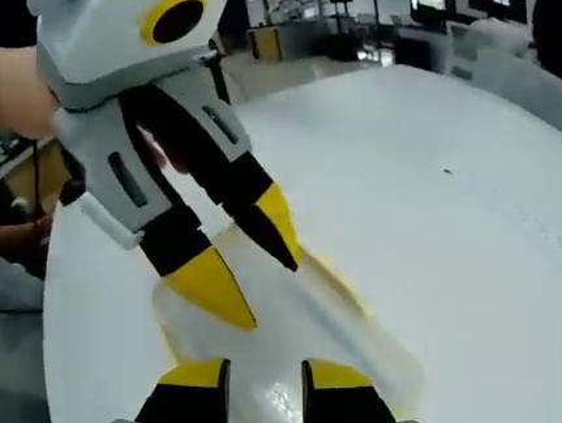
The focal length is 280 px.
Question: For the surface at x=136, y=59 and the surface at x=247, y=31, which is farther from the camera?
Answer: The surface at x=247, y=31

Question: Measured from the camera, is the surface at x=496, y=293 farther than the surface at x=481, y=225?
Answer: No

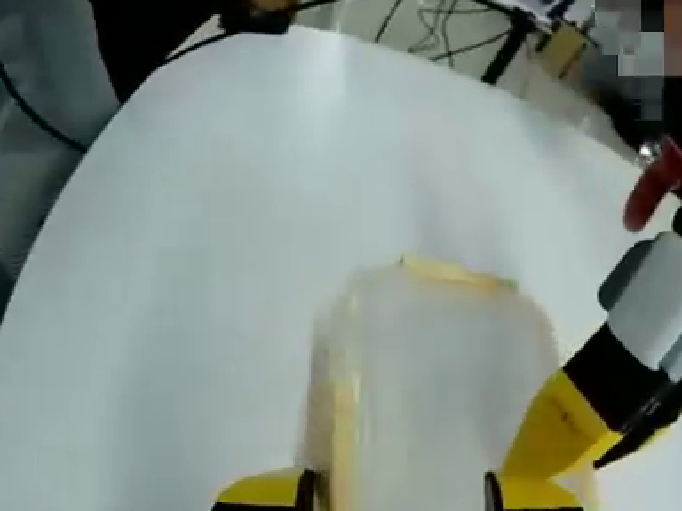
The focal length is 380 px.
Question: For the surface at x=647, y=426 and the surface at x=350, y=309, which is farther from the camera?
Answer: The surface at x=350, y=309

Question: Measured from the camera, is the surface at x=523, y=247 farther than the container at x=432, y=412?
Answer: Yes

